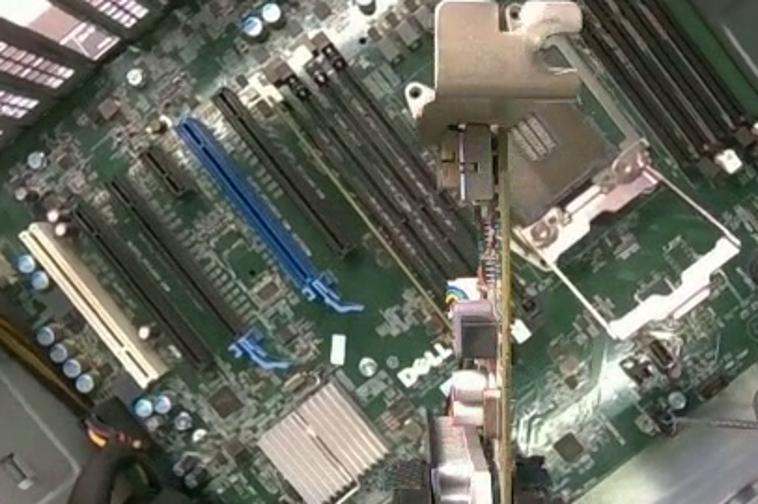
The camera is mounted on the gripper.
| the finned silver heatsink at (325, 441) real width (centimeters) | 4.5 |
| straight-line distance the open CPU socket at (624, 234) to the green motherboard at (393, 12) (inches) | 5.6 |
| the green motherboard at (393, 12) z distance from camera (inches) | 12.6 |
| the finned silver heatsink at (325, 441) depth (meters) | 0.324 |
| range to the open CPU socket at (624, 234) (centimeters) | 32.8 |
